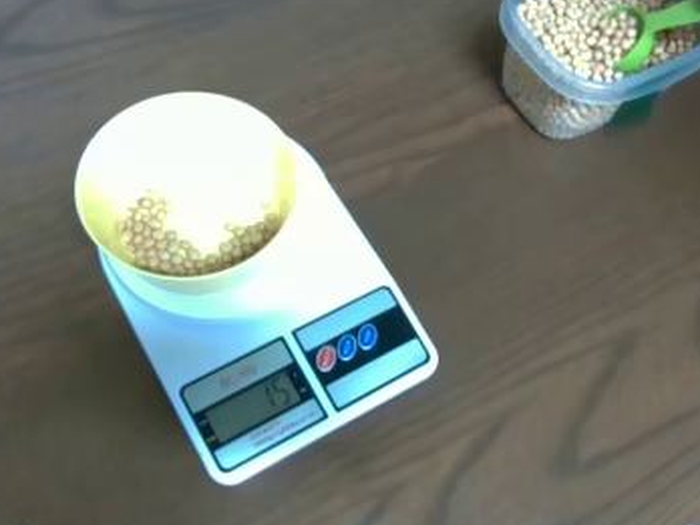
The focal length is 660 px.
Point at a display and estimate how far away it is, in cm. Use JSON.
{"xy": [264, 399], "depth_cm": 37.4}
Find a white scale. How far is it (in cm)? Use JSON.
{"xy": [282, 353], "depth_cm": 38.3}
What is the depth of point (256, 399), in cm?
37.4
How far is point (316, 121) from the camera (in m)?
0.476
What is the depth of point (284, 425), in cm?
37.2
